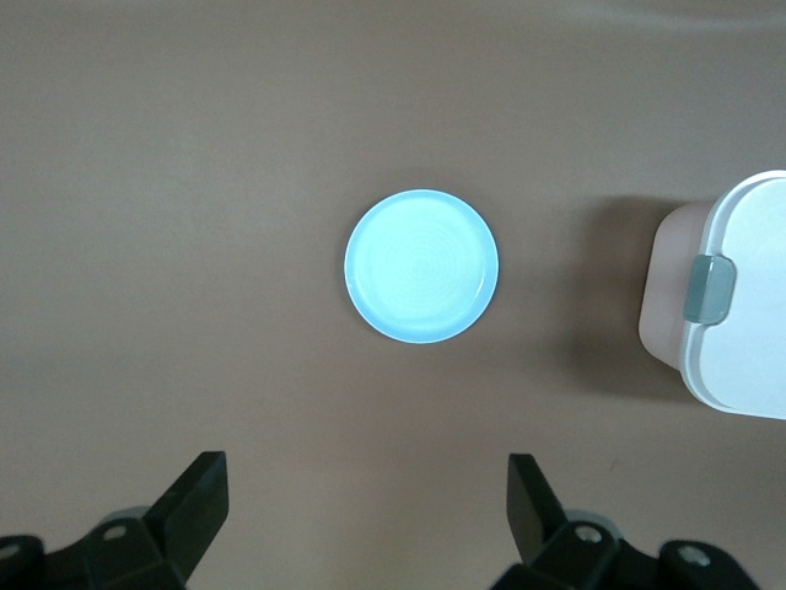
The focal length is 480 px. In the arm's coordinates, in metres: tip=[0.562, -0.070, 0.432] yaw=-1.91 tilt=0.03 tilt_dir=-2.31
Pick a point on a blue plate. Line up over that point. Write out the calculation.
Blue plate: at (420, 266)
Where the gripper would land: (378, 315)
Gap right in the image: about 0.053 m
Gap up in the image: about 0.060 m
Image right, in the arm's axes = (cos(yaw), sin(yaw)) = (cos(-1.91), sin(-1.91)) = (-0.333, -0.943)
Image up, in the arm's axes = (-sin(yaw), cos(yaw)) = (0.943, -0.333)
Move = gap right * image right + gap up * image up = 0.053 * (-0.333, -0.943) + 0.060 * (0.943, -0.333) = (0.039, -0.070) m
Goal = tip + move = (0.562, -0.070) + (0.039, -0.070) = (0.601, -0.140) m
Length of the move = sqrt(0.039^2 + (-0.070)^2) = 0.080 m
Already lined up (within 0.02 m)? 0.080 >= 0.02, so no
